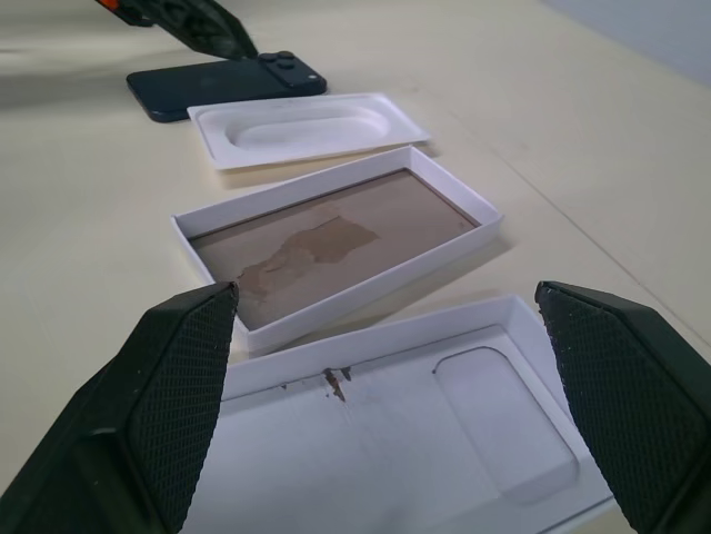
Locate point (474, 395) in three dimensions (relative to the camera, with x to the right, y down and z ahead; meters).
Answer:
(0.056, 0.058, 0.197)

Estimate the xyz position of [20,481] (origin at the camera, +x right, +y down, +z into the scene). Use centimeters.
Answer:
(-3.9, 2.6, 5.2)

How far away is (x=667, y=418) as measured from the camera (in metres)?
0.06

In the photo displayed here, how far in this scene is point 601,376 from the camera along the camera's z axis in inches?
3.04

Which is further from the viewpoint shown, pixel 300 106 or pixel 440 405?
pixel 300 106

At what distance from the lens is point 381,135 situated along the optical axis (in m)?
0.35

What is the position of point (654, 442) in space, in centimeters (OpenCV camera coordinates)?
(4.5, 2.6, 6.4)

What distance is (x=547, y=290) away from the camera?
0.329ft

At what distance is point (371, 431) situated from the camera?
0.18 metres

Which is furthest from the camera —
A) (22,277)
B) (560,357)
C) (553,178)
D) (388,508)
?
(553,178)

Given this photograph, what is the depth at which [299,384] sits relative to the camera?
0.19 metres

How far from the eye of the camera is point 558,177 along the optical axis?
0.33 metres

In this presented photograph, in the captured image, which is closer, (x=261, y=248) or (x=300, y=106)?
(x=261, y=248)

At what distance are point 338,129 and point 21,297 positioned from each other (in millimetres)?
239

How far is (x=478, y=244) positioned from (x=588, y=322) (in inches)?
7.31

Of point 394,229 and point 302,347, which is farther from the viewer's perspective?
point 394,229

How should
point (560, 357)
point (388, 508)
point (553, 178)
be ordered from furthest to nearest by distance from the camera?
point (553, 178)
point (388, 508)
point (560, 357)

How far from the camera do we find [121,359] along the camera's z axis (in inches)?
2.58

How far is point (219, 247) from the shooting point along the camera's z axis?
0.25m

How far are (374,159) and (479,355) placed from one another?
0.509 ft

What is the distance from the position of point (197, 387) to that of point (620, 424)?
2.82 inches

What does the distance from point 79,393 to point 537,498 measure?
0.555 feet

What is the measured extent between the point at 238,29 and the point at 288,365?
0.846 ft
